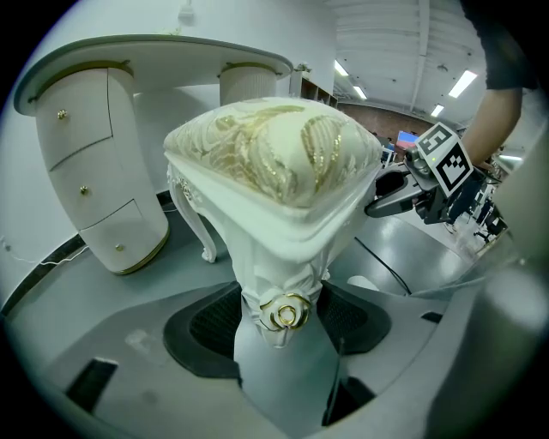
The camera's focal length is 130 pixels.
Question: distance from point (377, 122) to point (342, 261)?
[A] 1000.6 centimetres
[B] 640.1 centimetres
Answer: [B]

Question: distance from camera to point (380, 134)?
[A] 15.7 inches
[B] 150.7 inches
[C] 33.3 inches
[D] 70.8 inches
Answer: [B]

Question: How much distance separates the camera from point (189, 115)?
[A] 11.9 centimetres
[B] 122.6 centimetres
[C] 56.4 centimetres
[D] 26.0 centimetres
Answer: [C]

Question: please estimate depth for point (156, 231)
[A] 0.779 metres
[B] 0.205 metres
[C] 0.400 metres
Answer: [C]

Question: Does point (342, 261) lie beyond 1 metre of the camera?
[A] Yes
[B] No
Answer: [B]

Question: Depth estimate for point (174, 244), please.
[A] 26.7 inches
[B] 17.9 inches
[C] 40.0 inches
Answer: [B]

